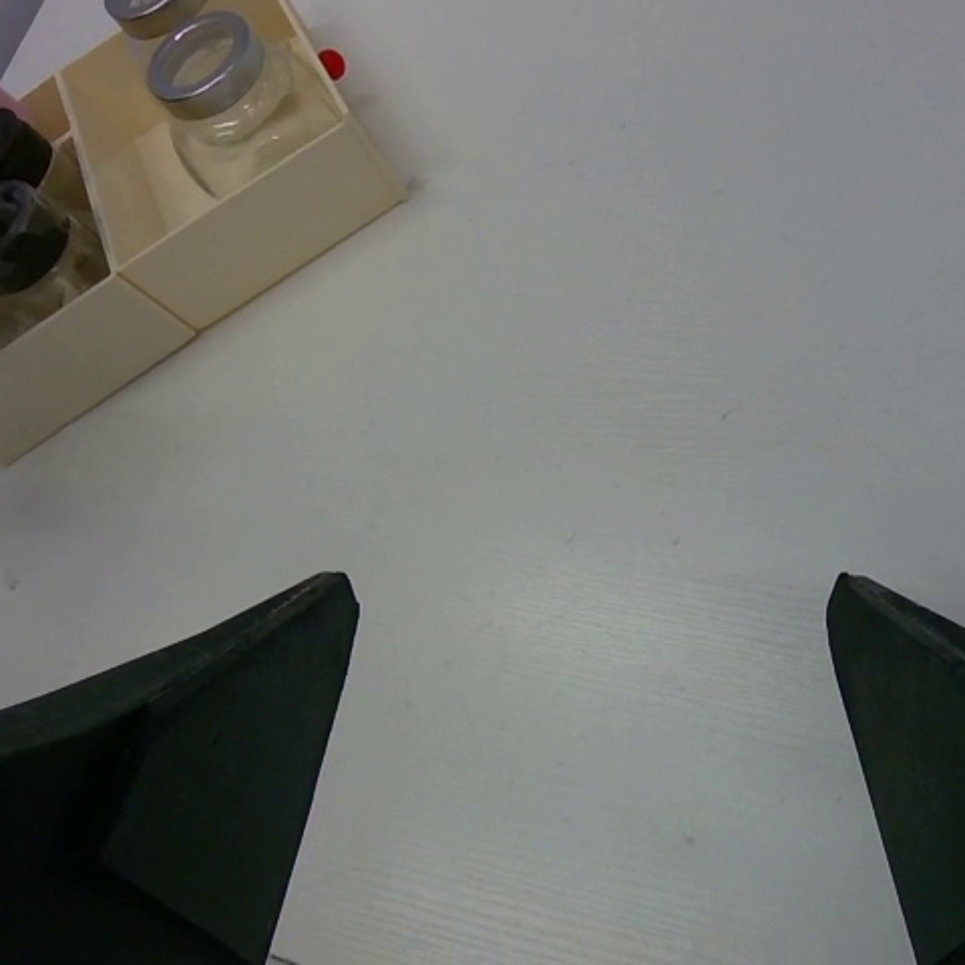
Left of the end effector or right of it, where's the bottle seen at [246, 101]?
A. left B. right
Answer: A
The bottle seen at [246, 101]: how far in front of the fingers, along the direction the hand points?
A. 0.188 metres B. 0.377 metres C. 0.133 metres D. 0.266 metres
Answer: B
